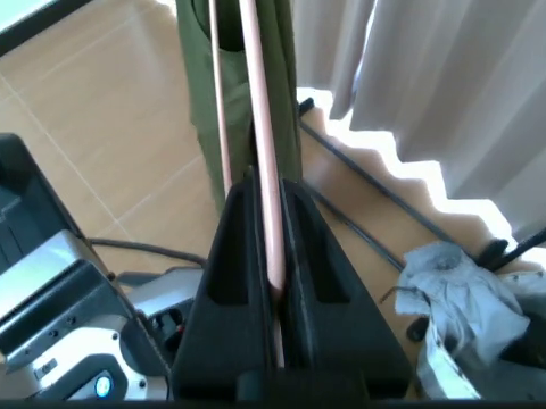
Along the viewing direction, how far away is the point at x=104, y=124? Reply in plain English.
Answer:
Close to 136.3 cm.
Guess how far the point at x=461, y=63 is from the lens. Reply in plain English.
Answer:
Around 83.2 cm.
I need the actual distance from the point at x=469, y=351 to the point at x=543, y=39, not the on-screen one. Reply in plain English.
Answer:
They're about 56.7 cm apart.
